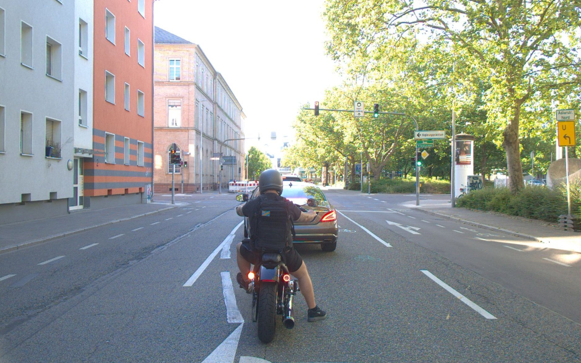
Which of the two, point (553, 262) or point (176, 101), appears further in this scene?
point (176, 101)

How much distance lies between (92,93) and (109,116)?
2106 mm

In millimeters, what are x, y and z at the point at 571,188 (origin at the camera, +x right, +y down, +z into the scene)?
(9117, 215, 16158)

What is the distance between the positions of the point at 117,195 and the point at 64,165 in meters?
6.62

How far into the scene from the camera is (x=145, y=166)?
29721 millimetres

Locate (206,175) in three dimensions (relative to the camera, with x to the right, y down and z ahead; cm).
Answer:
(-925, -60, 5508)

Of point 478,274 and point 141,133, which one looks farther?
point 141,133

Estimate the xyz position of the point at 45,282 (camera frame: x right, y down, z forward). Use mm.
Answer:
(-3724, 1459, 7698)

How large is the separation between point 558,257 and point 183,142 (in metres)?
41.3

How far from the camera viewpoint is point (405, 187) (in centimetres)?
5255

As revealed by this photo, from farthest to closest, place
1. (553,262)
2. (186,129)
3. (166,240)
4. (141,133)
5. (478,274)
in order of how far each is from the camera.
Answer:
(186,129), (141,133), (166,240), (553,262), (478,274)

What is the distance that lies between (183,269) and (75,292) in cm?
199

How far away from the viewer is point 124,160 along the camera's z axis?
85.2ft

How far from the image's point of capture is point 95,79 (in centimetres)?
2203

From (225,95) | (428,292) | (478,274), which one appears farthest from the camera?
(225,95)

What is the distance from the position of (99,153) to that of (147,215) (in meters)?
3.15

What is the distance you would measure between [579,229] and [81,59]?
1908 centimetres

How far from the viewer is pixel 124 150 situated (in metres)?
25.9

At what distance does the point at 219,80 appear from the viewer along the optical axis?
63393mm

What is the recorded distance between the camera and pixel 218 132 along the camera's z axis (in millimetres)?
63320

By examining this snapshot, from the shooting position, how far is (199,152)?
168 feet

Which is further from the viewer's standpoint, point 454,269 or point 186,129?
point 186,129

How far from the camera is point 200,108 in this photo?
51456 millimetres
